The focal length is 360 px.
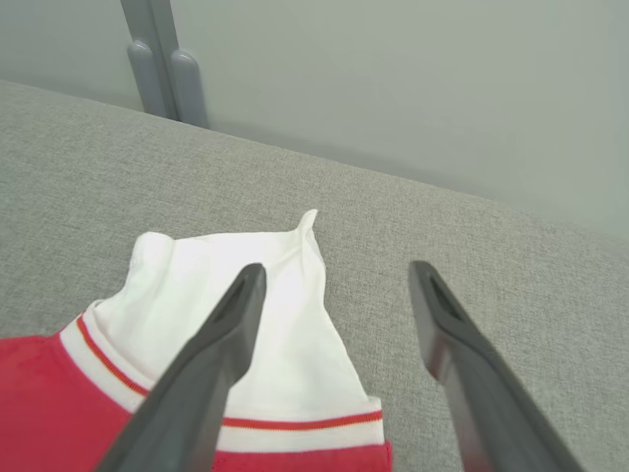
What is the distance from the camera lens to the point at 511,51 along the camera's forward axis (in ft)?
1.359

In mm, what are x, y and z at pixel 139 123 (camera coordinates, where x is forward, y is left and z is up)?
(284, 136, 86)

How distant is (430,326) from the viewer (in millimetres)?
88

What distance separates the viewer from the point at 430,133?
54.5 centimetres

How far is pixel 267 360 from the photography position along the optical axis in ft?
0.615

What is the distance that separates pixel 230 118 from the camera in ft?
1.982

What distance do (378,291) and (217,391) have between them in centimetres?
16.9

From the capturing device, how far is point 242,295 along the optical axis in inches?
3.69

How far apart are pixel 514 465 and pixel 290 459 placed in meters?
0.137

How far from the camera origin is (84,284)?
0.650 ft

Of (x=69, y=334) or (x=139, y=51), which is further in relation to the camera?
(x=139, y=51)

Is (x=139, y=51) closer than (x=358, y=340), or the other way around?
(x=358, y=340)

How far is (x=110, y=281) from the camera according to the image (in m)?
0.202

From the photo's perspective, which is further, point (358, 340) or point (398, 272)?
point (398, 272)

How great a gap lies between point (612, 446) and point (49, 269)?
0.344 metres

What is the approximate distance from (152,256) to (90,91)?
555 mm

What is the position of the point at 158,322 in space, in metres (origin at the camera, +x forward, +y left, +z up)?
(0.187, 0.080, -0.045)

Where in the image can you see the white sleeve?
(270, 311)
